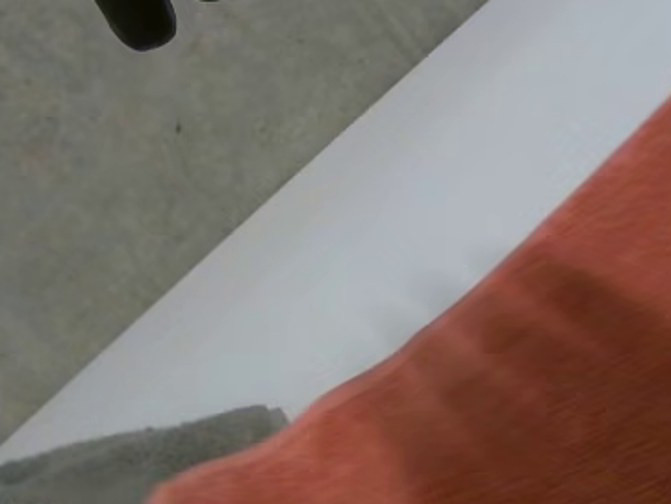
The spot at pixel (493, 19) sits 616 mm from the camera.
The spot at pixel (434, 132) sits 500 mm from the camera.
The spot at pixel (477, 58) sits 557 mm from the camera.
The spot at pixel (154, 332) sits 607 mm from the camera.
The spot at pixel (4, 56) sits 597 mm from the camera.
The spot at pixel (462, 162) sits 428 mm from the camera.
